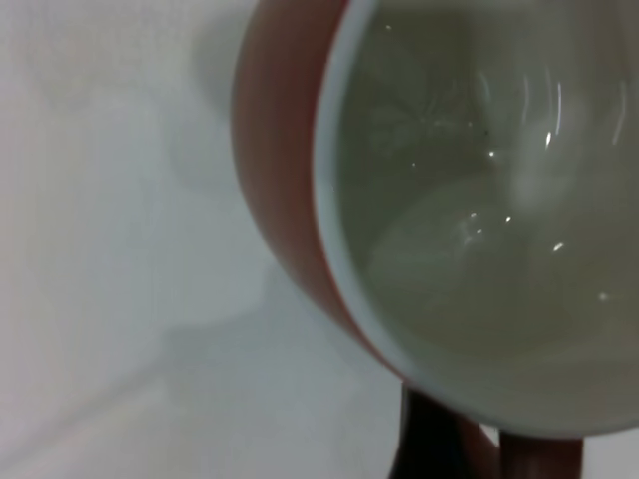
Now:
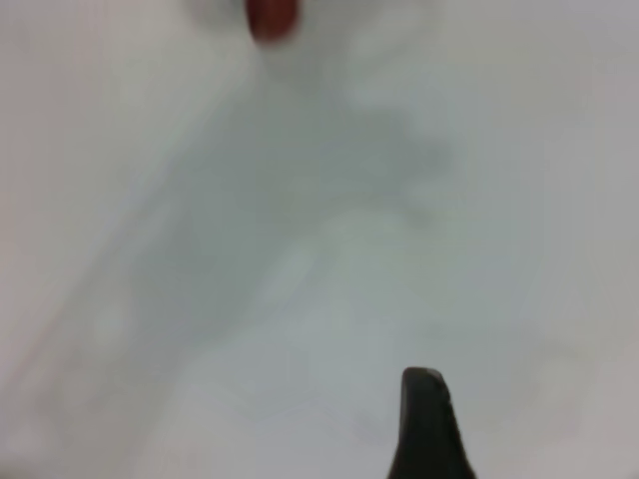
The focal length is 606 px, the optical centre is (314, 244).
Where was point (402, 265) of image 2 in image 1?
out of view
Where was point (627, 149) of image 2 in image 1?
out of view
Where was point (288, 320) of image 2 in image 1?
out of view
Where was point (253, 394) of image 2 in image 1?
out of view
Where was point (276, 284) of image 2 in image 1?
out of view
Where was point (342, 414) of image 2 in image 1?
out of view
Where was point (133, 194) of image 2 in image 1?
out of view
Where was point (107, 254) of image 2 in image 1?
out of view
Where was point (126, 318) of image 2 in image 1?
out of view
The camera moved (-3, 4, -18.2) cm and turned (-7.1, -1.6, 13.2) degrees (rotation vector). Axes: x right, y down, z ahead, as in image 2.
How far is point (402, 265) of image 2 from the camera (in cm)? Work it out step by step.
Match in image 1: out of view, so can't triangulate
Depth ≈ 38.2 cm
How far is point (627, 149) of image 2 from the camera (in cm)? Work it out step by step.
Match in image 1: out of view, so can't triangulate
Depth ≈ 38.2 cm
